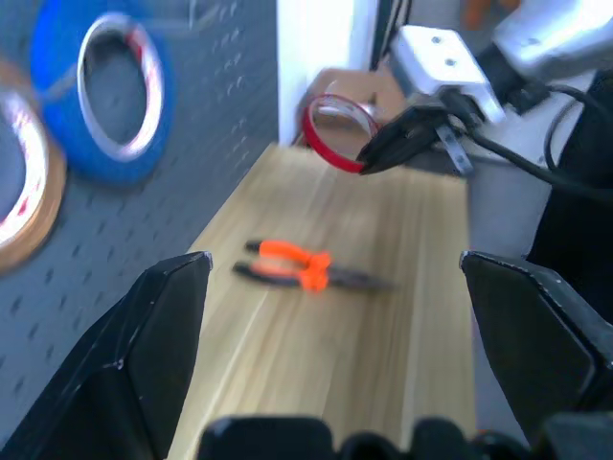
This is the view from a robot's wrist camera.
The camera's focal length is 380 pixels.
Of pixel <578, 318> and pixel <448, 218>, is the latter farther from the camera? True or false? true
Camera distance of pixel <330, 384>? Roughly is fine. 30 centimeters from the camera.
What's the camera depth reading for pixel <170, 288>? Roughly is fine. 8 centimeters from the camera.
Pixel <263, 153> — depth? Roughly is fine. It's 55 centimeters away.
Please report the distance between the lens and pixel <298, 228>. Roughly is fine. About 44 centimeters.
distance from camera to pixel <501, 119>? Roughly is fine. Around 27 centimeters.
